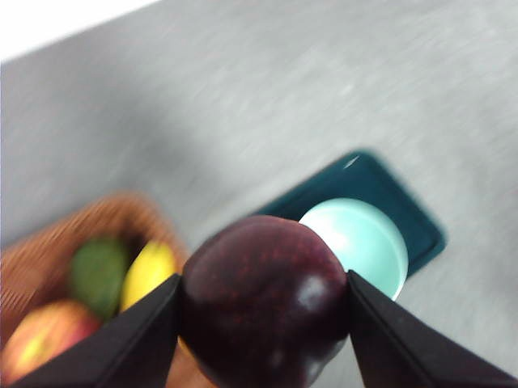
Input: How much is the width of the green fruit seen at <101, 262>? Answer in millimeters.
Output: About 46 millimeters, judging by the image.
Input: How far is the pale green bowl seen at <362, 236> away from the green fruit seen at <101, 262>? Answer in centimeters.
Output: About 27.3 centimeters, straight-line.
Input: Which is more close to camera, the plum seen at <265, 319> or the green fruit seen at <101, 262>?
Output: The plum is closer.
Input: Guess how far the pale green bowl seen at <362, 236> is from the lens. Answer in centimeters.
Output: Somewhere near 41.8 centimeters.
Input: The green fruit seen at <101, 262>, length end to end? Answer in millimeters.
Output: I'd guess 65 millimeters.
